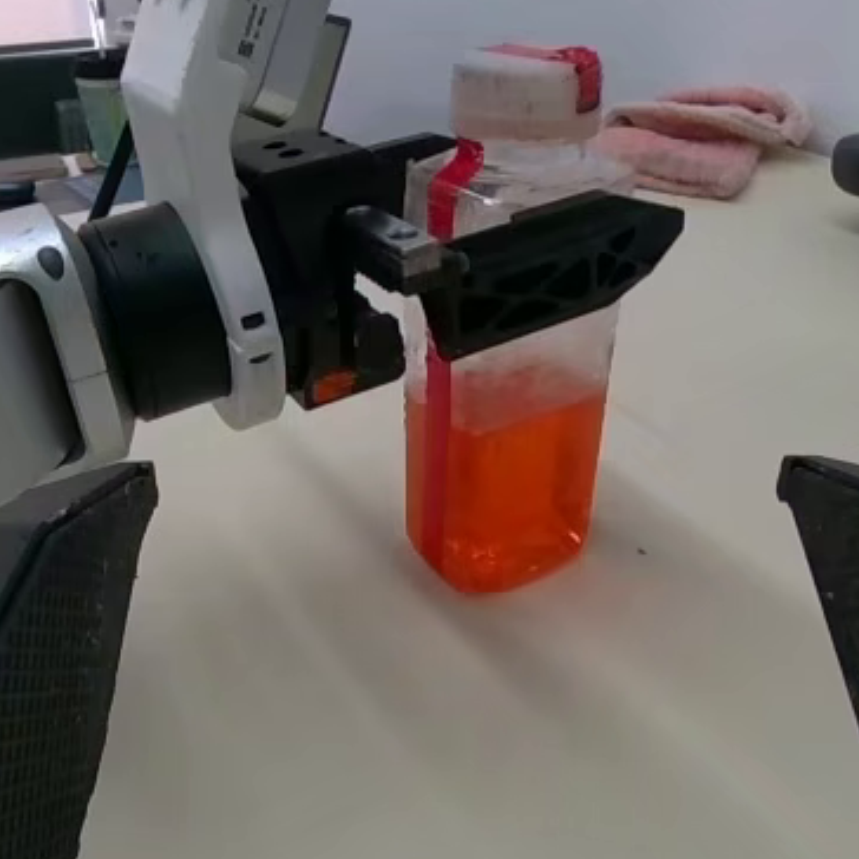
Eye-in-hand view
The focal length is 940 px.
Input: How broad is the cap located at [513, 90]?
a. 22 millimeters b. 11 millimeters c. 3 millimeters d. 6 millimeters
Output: a
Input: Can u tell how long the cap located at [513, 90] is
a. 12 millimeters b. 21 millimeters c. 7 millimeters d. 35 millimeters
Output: d
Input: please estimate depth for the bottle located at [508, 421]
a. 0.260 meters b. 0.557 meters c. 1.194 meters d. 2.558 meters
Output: a
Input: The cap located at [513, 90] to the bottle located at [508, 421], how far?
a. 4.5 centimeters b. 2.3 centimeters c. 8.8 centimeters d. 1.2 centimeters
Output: c
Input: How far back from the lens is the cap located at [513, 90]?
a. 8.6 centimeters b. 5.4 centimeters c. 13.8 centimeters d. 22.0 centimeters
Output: d
